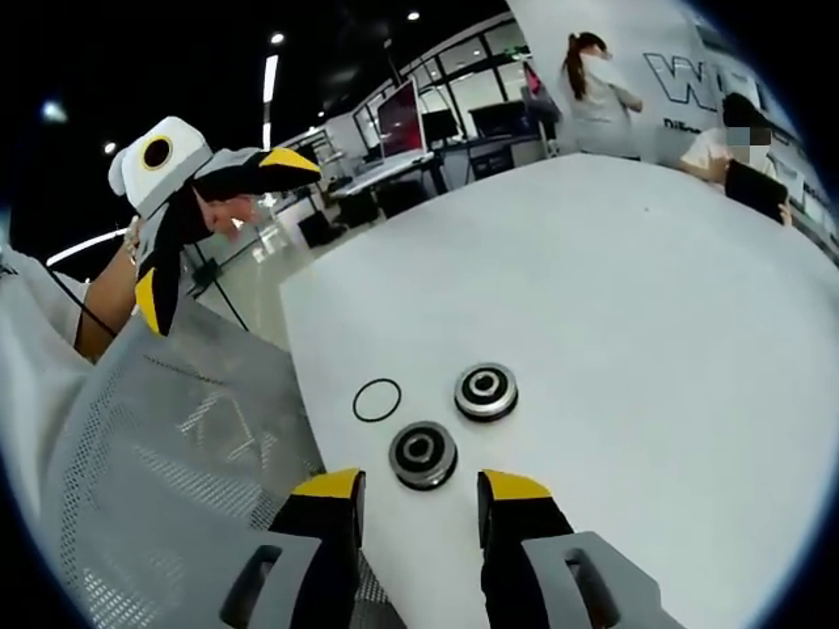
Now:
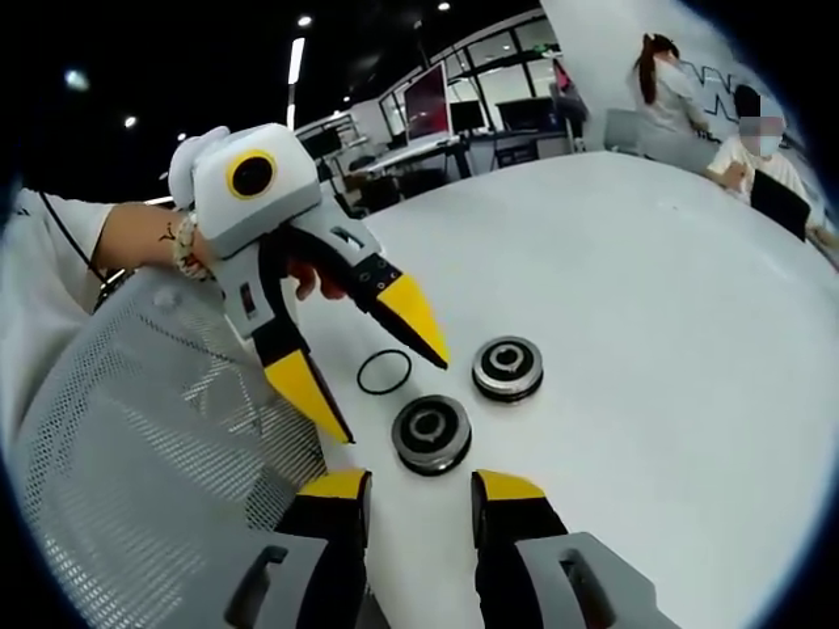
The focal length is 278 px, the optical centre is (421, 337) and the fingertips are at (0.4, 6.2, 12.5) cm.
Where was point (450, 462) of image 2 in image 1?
[442, 478]
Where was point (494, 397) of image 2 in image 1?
[476, 419]
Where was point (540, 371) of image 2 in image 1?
[515, 392]
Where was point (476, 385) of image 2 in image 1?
[459, 410]
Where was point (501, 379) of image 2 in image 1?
[480, 403]
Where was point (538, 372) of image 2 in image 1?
[513, 394]
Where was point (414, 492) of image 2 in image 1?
[412, 505]
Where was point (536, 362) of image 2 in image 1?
[511, 385]
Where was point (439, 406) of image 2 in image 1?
[428, 431]
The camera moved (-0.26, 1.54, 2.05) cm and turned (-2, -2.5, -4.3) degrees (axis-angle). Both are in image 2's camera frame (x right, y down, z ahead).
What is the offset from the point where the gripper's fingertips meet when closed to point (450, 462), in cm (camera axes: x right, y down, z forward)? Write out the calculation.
Same point in image 1: (442, 478)
Lens distortion: small
With the camera's turn undone = (442, 478) rotated by (2, 2.5, 4.3) degrees = (444, 468)
Shift in x = 444 - 450 = -6 px, too small to triangulate
Depth ≈ 13.0 cm
Right of the camera ≈ 1.5 cm
Down from the camera ≈ 6.3 cm
Offset = (right, down, depth) - fingertips = (1.5, 6.3, 13.0) - (0.4, 6.2, 12.5) = (1.1, 0.1, 0.5) cm
Between the fingers? yes
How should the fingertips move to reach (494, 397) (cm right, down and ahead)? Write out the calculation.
Same point in image 1: (476, 419)
Lens distortion: small
With the camera's turn undone = (476, 419) rotated by (2, 2.5, 4.3) degrees = (482, 414)
Shift in y = 414 - 397 = 17 px
Pixels from centre = 414 - 337 = 77 px
Depth = (focal length × move down - pixels from centre × move ahead) / shift = (278 × 1.54 - 77 × 2.05) / 17 = (428.12 - 157.85) / 17 = 270.27 / 17 = 15.9 cm
Right of the camera ≈ 4.4 cm
Down from the camera ≈ 3.6 cm
Offset = (right, down, depth) - fingertips = (4.4, 3.6, 15.9) - (0.4, 6.2, 12.5) = (4.0, -2.6, 3.4) cm
Between the fingers? no
